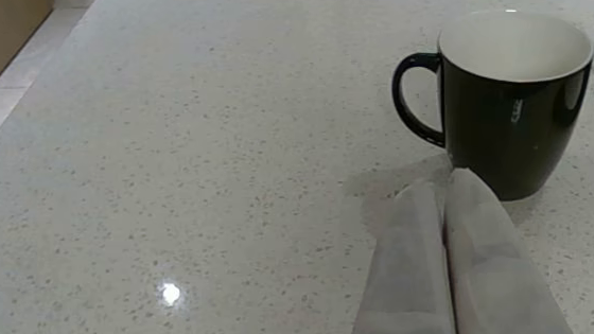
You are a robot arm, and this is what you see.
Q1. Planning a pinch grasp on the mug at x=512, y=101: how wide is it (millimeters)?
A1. 98

